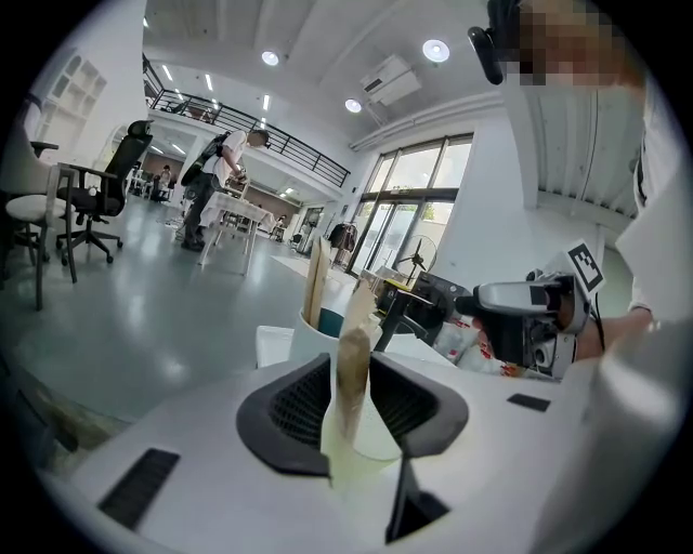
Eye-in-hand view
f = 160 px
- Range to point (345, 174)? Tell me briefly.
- The camera is 18.7 feet from point (345, 174).
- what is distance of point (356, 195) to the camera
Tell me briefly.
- 16.3 feet.
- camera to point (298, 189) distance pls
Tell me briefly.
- The camera is 20.3 feet from point (298, 189).
